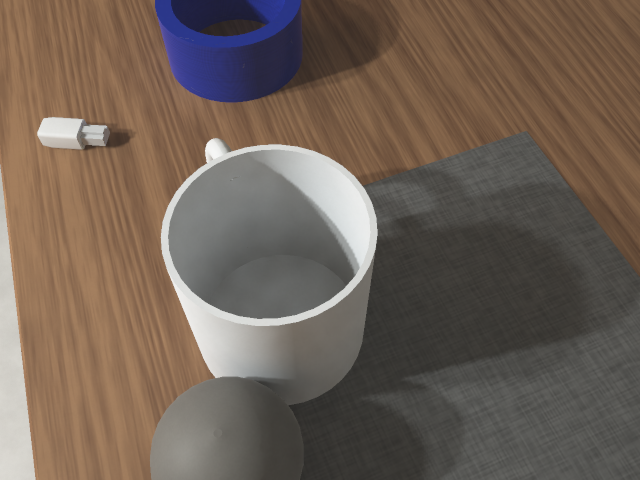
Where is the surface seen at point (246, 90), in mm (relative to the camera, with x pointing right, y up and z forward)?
(-50, 101, 432)

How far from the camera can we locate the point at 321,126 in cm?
42.8

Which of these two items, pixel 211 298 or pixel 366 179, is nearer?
pixel 211 298

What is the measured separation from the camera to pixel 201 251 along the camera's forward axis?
319 mm

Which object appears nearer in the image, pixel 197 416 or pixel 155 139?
pixel 197 416

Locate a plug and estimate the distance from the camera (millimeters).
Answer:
[71, 133], 406 millimeters

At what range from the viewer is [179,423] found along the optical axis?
0.259 m

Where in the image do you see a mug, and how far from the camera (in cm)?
[273, 265], 36.5 cm

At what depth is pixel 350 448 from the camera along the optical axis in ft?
1.031

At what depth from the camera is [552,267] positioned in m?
0.369

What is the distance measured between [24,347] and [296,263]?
0.154 meters

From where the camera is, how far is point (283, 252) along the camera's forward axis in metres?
0.366

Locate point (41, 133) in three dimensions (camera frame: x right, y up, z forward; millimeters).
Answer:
(-178, 68, 407)

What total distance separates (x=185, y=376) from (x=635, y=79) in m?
0.367

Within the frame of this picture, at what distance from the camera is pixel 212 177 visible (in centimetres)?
29.0

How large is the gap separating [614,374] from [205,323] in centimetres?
21.8

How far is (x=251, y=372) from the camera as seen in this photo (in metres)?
0.288

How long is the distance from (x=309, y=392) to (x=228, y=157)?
0.402 feet

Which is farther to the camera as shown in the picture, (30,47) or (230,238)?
(30,47)
